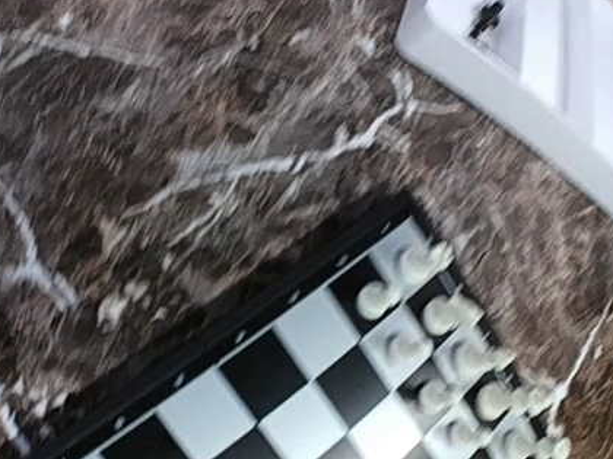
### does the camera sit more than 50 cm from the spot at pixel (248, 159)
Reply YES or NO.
NO

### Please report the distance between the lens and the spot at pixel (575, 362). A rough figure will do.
~32 cm

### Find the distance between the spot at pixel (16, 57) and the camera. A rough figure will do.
~22 cm

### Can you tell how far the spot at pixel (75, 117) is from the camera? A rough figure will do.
~23 cm

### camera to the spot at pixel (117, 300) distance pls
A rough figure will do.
~21 cm

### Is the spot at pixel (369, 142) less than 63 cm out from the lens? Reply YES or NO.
YES

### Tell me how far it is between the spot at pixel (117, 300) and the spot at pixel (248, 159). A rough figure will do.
~10 cm

